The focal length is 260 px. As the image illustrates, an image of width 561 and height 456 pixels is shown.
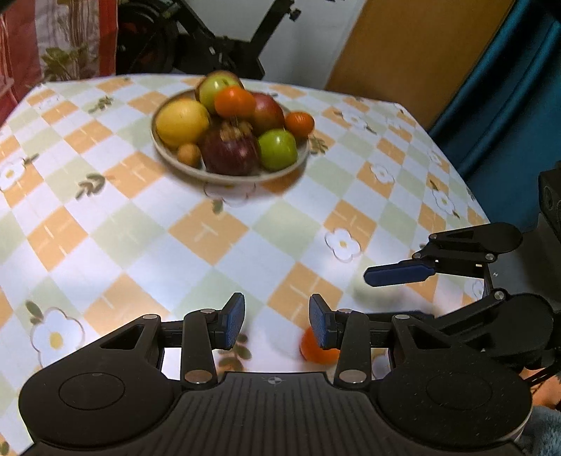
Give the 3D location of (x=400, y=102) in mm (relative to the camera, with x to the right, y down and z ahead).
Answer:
(331, -358, 571)

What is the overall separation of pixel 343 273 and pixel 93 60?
1097 millimetres

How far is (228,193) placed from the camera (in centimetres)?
26.5

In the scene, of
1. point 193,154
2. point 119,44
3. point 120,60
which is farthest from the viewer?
point 120,60

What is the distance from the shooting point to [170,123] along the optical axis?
236mm

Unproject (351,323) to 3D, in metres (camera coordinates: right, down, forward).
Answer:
(0.029, 0.033, 0.094)

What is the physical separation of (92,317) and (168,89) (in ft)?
1.136

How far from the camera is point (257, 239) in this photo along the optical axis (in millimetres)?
247

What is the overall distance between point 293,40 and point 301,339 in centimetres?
124.3

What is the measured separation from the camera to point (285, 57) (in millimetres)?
1036

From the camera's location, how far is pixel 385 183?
1.152 feet

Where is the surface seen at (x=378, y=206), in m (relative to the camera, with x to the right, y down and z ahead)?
(0.134, -0.040, 0.321)

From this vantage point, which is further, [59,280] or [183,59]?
[183,59]

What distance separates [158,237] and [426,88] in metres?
0.692

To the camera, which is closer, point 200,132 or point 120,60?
point 200,132

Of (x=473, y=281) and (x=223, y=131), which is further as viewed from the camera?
(x=473, y=281)

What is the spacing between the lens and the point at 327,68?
3.438 ft

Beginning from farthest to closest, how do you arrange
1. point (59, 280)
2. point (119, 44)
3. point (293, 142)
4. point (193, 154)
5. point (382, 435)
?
point (119, 44) > point (293, 142) > point (193, 154) > point (59, 280) > point (382, 435)

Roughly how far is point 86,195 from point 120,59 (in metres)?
1.091

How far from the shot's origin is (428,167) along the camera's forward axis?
0.429 meters

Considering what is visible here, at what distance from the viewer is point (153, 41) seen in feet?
2.537

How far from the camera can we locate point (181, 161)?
0.246m

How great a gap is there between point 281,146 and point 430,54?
0.535 meters
